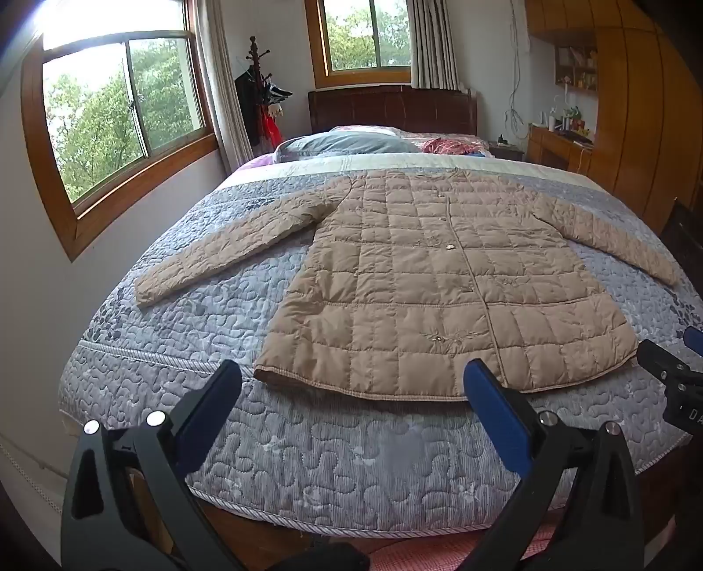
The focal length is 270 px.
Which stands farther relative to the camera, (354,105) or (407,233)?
(354,105)

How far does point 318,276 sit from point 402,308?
10.6 cm

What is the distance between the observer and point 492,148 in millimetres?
2381

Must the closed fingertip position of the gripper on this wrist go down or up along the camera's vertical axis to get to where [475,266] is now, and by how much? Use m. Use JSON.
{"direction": "up", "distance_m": 0.063}

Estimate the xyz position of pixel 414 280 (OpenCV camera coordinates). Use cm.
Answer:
(7.0, -1.0, 29.7)

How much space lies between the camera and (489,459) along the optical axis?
162mm

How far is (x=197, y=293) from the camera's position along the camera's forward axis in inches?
13.83

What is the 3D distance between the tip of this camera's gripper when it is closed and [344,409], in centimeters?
10.8

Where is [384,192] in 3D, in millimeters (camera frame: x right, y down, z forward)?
(62, -187, 493)

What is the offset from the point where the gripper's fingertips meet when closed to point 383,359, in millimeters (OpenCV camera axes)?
(28, 26, 97)

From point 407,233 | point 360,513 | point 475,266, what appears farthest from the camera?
point 407,233

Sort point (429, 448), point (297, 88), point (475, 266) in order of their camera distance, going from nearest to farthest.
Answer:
point (429, 448) → point (475, 266) → point (297, 88)

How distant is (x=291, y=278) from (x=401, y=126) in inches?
116.68

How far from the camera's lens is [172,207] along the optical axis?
1.447 meters

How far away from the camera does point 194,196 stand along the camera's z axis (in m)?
1.649

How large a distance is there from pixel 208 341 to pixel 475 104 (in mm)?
3339

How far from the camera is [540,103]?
214.0cm

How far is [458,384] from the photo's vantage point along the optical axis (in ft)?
0.667

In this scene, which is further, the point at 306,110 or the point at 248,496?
the point at 306,110

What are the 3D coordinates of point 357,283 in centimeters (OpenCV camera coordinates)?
(0.6, -0.7, 30.5)

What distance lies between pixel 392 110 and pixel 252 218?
2.804 metres

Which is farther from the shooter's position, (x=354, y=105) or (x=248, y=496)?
(x=354, y=105)

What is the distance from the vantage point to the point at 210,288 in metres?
0.356

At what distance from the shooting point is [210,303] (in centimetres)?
33.4

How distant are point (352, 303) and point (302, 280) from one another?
6.8 cm

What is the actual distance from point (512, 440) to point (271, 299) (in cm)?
30.3

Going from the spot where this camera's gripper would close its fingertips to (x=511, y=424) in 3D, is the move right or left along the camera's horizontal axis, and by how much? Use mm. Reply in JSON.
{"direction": "right", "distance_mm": 51}
